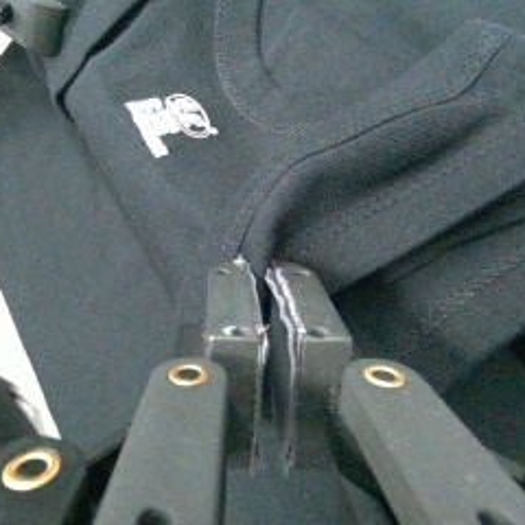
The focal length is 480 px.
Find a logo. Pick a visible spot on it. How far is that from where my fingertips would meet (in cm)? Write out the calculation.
Where the fingertips would meet: at (247, 290), depth ≈ 11.2 cm
Logo: at (173, 114), depth ≈ 17.0 cm
Forward = object depth − fingertip depth = 17.0 − 11.2 = 5.8 cm
Right of the fingertips ≈ -2.2 cm
Down from the fingertips ≈ -5.9 cm
Straight-line distance = √(forward² + right² + down²) = √(5.8² + (-2.2)² + (-5.9)²) = 8.6 cm
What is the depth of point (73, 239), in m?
0.20
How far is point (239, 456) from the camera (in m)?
0.08
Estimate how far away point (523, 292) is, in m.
0.09
